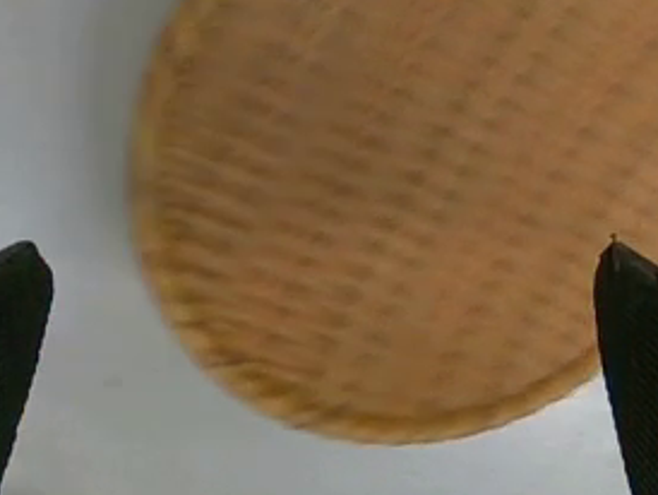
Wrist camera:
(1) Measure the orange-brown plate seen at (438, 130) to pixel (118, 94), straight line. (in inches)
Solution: 3.6
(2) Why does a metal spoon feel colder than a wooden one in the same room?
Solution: Metal conducts heat away from your hand faster than wood does, so it feels colder even at the same temperature.
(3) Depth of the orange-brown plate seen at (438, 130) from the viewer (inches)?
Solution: 10.7
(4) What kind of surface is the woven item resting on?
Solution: A pale, whitish-grey surface.
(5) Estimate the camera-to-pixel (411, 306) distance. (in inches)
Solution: 11.5
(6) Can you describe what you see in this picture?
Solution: A round, orange-brown woven item, partly out of frame and slightly blurry, lies on a pale grey surface between two dark gripper fingertips.
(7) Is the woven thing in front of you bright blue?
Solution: No, the woven thing is orange-brown, not blue.
